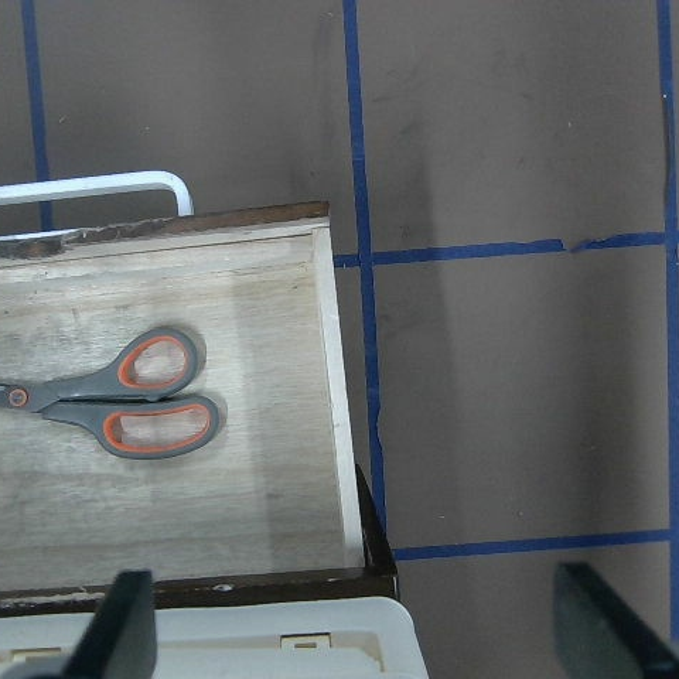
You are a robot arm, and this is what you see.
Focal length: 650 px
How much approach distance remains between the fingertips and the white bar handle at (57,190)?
23.4 cm.

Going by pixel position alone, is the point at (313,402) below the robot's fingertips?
No.

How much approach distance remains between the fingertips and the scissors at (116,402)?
24.8 cm.

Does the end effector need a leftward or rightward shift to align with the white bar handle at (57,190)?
Left.

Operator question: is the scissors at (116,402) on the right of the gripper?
No.

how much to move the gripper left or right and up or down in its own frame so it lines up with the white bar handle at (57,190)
Left: 15.4 cm, up: 12.4 cm.

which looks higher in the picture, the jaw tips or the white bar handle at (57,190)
The white bar handle at (57,190).

